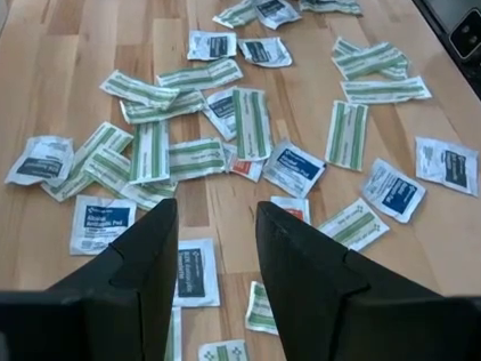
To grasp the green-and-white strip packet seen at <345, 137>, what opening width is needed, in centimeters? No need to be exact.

Somewhere near 3 centimeters.

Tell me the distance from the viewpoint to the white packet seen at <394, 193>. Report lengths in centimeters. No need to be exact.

Looks like 33 centimeters.

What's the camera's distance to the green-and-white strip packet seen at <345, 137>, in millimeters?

About 363 millimeters from the camera.

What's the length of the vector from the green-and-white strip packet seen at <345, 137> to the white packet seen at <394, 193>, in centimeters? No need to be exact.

Estimated: 7 centimeters.

